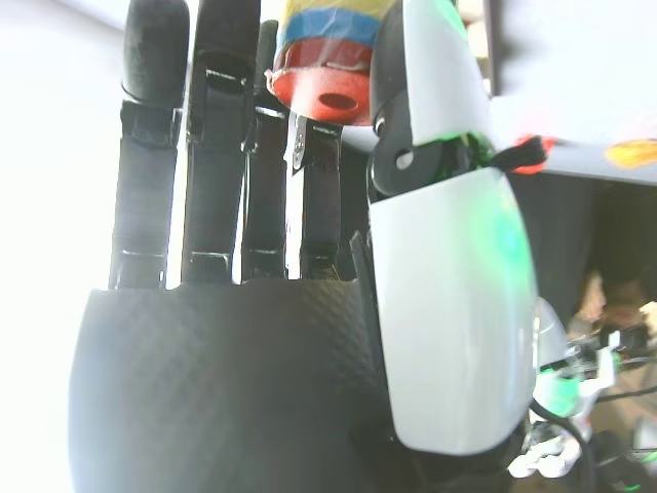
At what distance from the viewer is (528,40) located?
7.18 inches

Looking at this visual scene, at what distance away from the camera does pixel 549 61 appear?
202 mm

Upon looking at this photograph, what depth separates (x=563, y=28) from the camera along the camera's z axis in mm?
165

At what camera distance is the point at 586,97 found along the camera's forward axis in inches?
9.72
